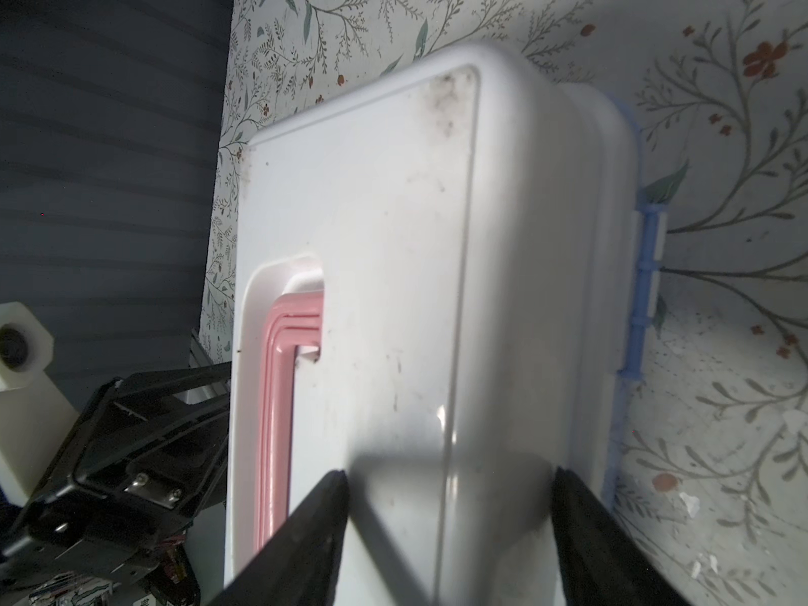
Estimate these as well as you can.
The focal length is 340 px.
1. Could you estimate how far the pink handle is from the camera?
11.8 cm
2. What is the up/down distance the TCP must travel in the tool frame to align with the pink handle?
up: 2.5 cm
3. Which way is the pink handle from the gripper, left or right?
left
